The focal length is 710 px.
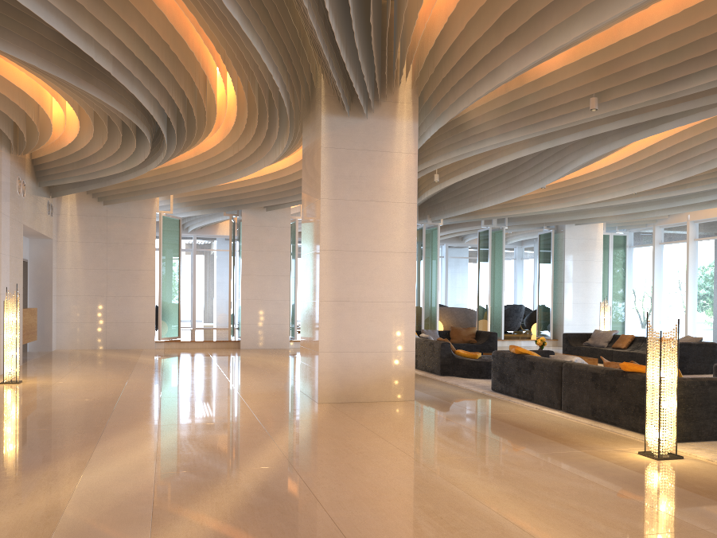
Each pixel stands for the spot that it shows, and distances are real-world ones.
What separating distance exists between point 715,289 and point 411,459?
50.7 ft

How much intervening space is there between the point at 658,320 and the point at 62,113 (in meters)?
16.4

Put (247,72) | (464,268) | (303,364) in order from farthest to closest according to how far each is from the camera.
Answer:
(464,268) > (303,364) > (247,72)

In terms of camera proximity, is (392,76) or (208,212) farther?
(208,212)

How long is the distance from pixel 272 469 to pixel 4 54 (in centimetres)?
549

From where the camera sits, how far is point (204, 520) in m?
3.96

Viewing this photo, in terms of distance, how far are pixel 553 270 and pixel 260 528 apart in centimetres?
1787

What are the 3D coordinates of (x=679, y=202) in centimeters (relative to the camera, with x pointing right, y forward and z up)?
(729, 1605, 150)

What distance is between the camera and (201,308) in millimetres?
25085

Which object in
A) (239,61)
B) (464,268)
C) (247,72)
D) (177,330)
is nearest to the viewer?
(239,61)

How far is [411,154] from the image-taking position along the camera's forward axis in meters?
8.99

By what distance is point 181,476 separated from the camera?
4946 millimetres

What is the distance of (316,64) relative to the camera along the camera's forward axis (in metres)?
9.06

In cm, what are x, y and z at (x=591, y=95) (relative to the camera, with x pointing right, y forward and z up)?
(274, 840, 203)

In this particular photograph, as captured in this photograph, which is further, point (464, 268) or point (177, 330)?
point (464, 268)

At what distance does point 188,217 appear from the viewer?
2216 centimetres

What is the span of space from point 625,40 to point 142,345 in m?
13.6

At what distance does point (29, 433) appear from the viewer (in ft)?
21.2

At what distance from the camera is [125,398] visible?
8814 millimetres

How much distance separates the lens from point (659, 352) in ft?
19.3

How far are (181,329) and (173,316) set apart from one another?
6.45 m

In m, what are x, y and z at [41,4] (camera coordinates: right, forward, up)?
(-2.54, 5.82, 2.12)

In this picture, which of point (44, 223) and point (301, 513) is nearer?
point (301, 513)
